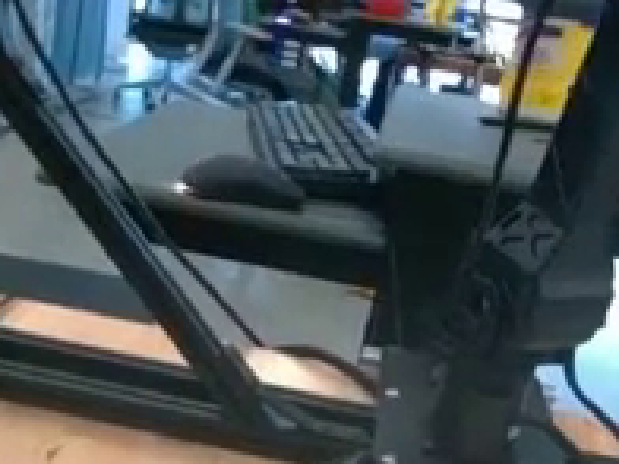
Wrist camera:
foreground pick, the spot at (481, 273) vs the spot at (241, 200) - The spot at (481, 273).
closer: the spot at (585, 263) or the spot at (367, 20) - The spot at (585, 263).
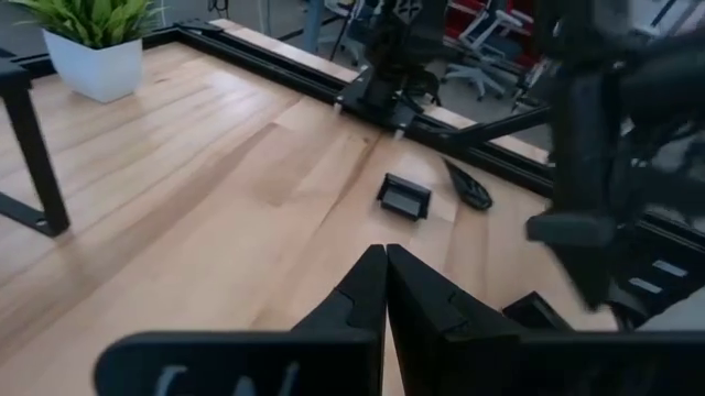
foreground pick, the spot at (155, 55) vs the spot at (470, 227) - The spot at (470, 227).
closer: the spot at (24, 305) or the spot at (321, 117) - The spot at (24, 305).
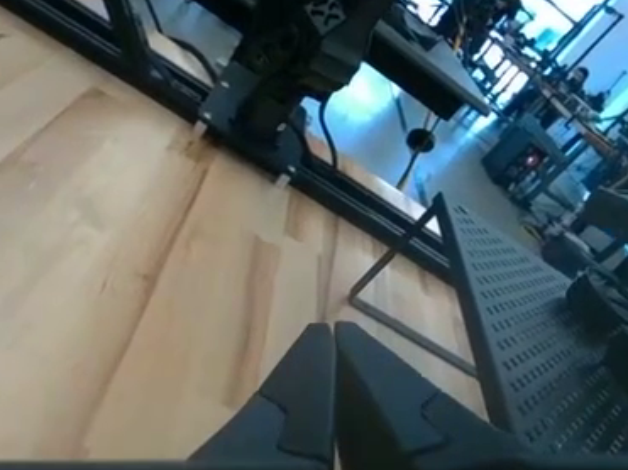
foreground pick, the spot at (66, 105) vs the spot at (192, 421) - The spot at (192, 421).
closer: the spot at (31, 36) or the spot at (574, 406) - The spot at (574, 406).
